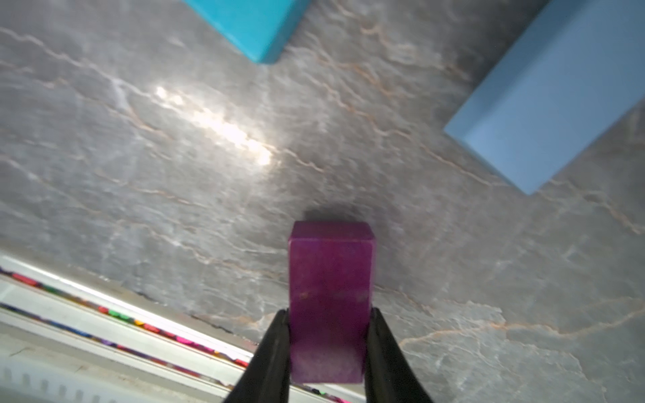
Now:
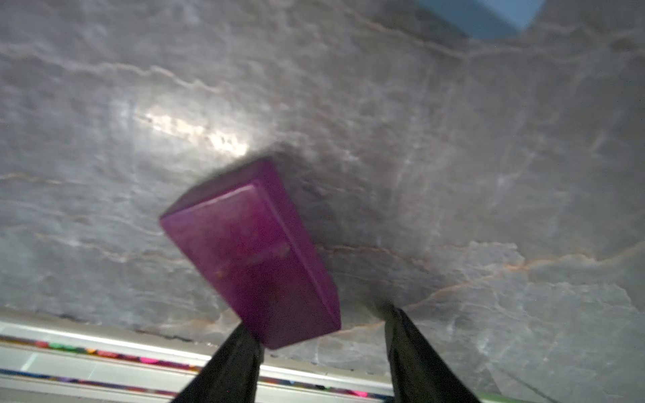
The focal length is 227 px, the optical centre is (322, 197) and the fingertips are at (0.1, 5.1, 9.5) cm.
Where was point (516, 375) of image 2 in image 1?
out of view
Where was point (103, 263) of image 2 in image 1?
[191, 262]
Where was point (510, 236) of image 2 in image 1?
[497, 302]
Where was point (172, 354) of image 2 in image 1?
[207, 339]
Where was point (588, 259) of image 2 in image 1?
[552, 330]
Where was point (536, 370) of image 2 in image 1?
out of view
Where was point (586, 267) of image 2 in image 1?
[550, 336]
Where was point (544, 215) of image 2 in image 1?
[525, 293]
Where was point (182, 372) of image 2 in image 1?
[208, 356]
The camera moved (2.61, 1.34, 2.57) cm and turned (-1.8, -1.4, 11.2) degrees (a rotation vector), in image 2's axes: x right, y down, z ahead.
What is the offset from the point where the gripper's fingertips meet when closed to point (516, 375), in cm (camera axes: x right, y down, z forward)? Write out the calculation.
Match in image 1: out of view, so can't triangulate
Estimated depth: about 13.0 cm
Right of the camera: about 11.1 cm
Down from the camera: about 9.6 cm
Offset = (right, down, depth) - fingertips = (11.1, 9.6, 13.0) - (0.1, 5.1, 9.5) = (11.0, 4.5, 3.5) cm
Would the fingertips close on that exact spot? no
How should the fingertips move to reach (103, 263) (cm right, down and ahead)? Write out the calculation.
Match in image 1: (191, 262)
Lens distortion: small
With the camera's turn undone = (191, 262) rotated by (1.8, 1.4, -11.2) degrees = (214, 277)
Shift in x = 214 - 103 = 111 px
Pixels from centre = 214 - 322 = -108 px
Depth = (focal length * move right - pixels from centre * move ahead) / shift = (227 * 2.61 - (-108) * 2.57) / 111 = (592.47 - (-277.56)) / 111 = 870.03 / 111 = 7.8 cm
Right of the camera = (x - centre x) * depth / focal length = (103 - 322) * 7.8 / 227 = -7.5 cm
Down from the camera = (y - centre y) * depth / focal length = (263 - 197) * 7.8 / 227 = 2.3 cm
Offset = (right, down, depth) - fingertips = (-7.5, 2.3, 7.8) - (0.1, 5.1, 9.5) = (-7.6, -2.8, -1.7) cm
Would the fingertips close on that exact spot? no
